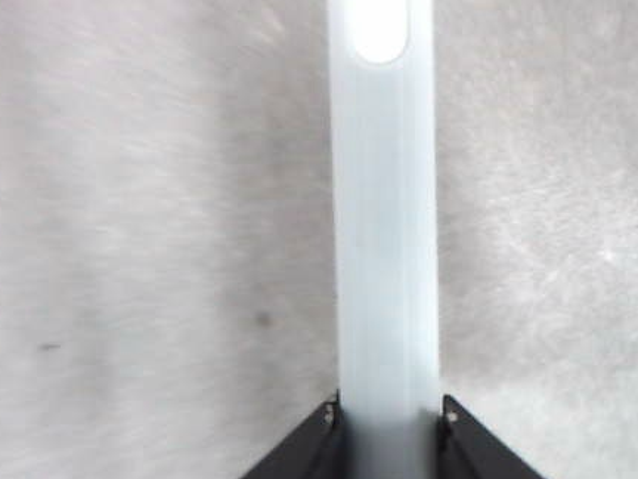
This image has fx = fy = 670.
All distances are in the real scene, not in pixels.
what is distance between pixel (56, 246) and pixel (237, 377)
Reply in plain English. Roughly 80 mm in a straight line.
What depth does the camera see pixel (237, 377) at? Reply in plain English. Approximately 236 mm.
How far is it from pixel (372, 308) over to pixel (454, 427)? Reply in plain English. Roughly 25 mm.
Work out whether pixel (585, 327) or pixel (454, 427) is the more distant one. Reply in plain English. Pixel (585, 327), I'd say.
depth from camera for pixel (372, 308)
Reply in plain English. The camera is 116 mm from pixel (372, 308).
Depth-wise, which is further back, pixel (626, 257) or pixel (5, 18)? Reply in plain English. Farther: pixel (5, 18)
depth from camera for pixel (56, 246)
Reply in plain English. Estimated at 252 mm.
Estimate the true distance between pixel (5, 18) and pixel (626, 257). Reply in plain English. Roughly 251 mm in a straight line.
